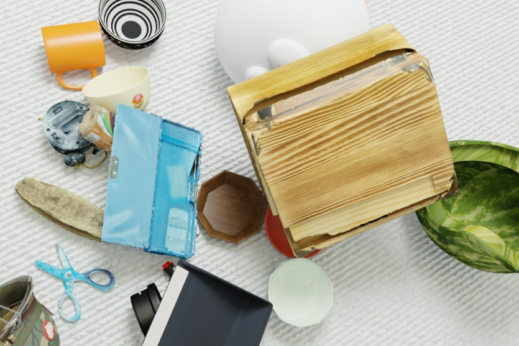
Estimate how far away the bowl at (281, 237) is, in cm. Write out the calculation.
Edges: (265, 210), (317, 253)
Real span parallel to the image plane ~ 12.1 cm
Span in the image = sqrt((317 - 265)**2 + (253 - 210)**2) = 67 px
Focal length ~ 570 px
Distance = focal length * real span / span in the image = 570 * 12.1 / 67 = 102.9 cm
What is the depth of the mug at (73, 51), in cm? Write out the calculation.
Edges: (73, 23), (73, 90)
Real span parallel to the image plane ~ 11.8 cm
Span in the image = 90 - 23 = 67 px
Distance = focal length * real span / span in the image = 570 * 11.8 / 67 = 100.4 cm
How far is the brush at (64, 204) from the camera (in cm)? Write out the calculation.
Edges: (16, 184), (102, 228)
Real span parallel to the image plane ~ 16.1 cm
Span in the image = sqrt((102 - 16)**2 + (228 - 184)**2) = 97 px
Distance = focal length * real span / span in the image = 570 * 16.1 / 97 = 94.6 cm
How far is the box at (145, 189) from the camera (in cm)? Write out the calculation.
Edges: (161, 117), (147, 252)
Real span parallel to the image plane ~ 22.2 cm
Span in the image = sqrt((161 - 147)**2 + (252 - 117)**2) = 136 px
Distance = focal length * real span / span in the image = 570 * 22.2 / 136 = 93.0 cm
